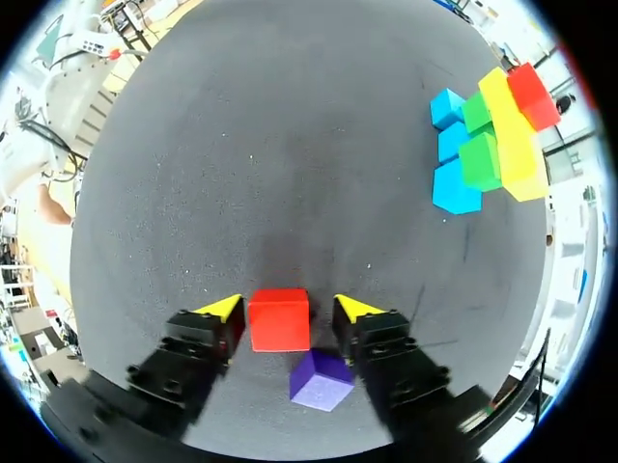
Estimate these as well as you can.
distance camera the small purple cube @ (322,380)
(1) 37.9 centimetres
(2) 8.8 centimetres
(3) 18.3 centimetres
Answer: (2)
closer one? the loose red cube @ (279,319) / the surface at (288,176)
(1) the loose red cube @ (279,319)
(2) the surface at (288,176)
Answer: (1)
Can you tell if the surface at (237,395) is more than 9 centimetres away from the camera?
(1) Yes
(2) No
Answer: (1)
